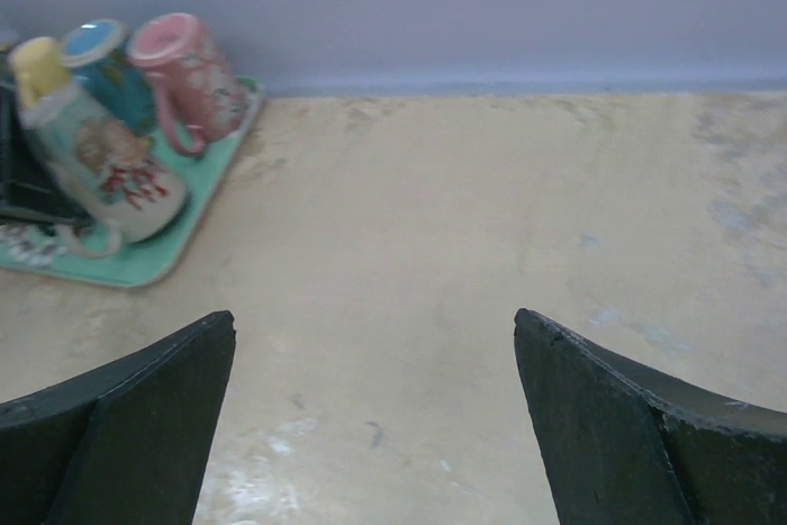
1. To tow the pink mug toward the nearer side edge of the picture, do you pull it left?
yes
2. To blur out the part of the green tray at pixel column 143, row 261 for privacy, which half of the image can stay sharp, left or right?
right
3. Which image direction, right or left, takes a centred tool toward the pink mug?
left
